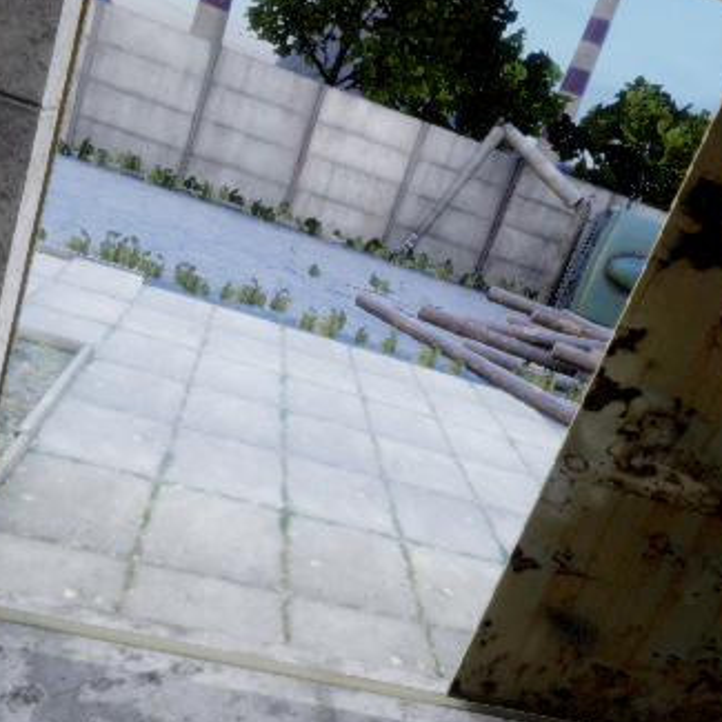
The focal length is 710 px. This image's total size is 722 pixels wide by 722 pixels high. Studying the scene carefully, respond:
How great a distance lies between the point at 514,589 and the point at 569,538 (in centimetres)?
42

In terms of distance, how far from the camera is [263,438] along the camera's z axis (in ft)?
22.1

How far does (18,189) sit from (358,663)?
3.25 metres

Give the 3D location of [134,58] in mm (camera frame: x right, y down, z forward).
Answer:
(-5731, -7657, 17786)

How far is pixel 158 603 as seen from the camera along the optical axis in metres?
4.27

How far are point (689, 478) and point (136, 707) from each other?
10.0 feet

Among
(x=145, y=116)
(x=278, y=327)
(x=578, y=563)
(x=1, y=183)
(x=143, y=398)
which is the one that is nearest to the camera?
(x=1, y=183)

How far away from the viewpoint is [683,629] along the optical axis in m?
4.22

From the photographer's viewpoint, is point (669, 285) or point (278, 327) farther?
point (278, 327)

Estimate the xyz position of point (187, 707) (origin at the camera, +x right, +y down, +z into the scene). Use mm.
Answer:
(-848, 1693, 3538)

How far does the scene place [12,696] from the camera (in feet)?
10.7

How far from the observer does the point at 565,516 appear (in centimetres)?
386

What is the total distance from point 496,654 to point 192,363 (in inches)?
192

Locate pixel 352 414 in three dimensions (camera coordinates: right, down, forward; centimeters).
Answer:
(-10, 60, 808)

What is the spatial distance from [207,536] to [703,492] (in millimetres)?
3202

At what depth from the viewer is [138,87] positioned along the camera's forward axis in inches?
710

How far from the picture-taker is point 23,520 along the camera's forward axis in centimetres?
454

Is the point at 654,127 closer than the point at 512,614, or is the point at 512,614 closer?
the point at 512,614

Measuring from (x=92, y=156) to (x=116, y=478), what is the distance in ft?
47.9

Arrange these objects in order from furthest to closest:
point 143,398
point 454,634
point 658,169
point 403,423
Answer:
point 658,169 > point 403,423 > point 143,398 > point 454,634

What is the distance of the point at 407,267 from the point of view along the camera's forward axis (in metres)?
19.3

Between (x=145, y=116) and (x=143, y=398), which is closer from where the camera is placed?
(x=143, y=398)

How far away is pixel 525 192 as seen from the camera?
19810 mm
